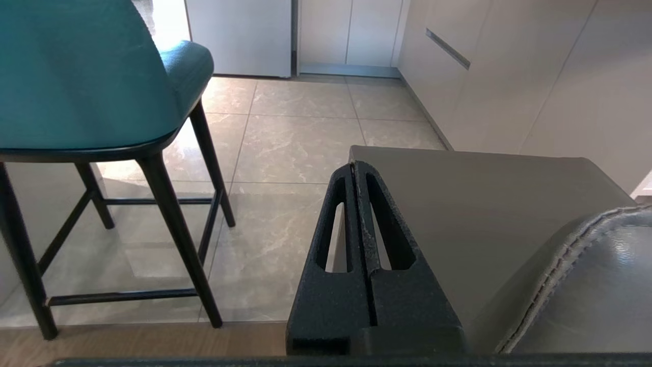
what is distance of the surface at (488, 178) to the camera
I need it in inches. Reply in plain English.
In camera coordinates, the surface at (488, 178) has a depth of 19.6 in.
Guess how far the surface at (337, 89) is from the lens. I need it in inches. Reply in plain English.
From the viewpoint of this photo, the surface at (337, 89) is 86.7 in away.
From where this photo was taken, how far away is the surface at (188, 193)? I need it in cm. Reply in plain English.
In camera coordinates, the surface at (188, 193) has a depth of 128.5 cm.
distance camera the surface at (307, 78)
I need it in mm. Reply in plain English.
The surface at (307, 78) appears at a camera distance of 2322 mm.
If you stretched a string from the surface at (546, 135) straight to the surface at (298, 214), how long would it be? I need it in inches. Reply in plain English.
Taking depth into account, the surface at (546, 135) and the surface at (298, 214) are 33.3 in apart.
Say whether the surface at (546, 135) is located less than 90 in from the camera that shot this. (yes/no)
yes
